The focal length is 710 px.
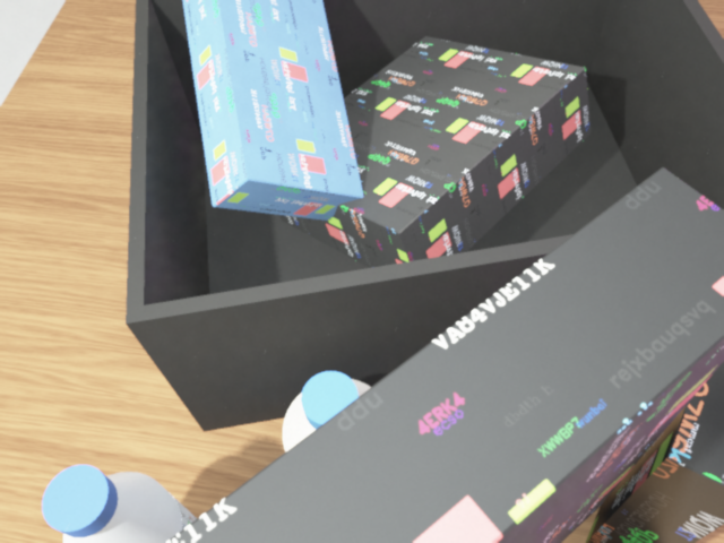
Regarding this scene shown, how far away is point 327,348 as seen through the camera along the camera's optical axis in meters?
0.447

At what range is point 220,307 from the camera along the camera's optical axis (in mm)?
387

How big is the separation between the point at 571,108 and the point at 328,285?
23.9 cm

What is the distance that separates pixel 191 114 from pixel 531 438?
52.6 cm

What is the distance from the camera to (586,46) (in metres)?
0.656

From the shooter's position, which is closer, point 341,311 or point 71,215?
point 341,311

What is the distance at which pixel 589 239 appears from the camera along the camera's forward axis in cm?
23.5

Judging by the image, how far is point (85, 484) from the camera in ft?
1.065

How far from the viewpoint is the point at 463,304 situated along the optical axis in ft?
1.400

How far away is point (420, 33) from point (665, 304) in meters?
0.451

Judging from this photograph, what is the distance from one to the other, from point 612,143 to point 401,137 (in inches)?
9.93

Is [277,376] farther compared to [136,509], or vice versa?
[277,376]

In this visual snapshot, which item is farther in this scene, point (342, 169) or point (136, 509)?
point (342, 169)

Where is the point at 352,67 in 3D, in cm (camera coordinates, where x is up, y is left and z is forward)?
(18.3, 0.9, 63.3)

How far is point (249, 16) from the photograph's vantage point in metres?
0.453

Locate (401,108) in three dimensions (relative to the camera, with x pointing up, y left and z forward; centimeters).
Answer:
(12.3, -2.9, 53.1)

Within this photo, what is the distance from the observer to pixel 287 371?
465 millimetres
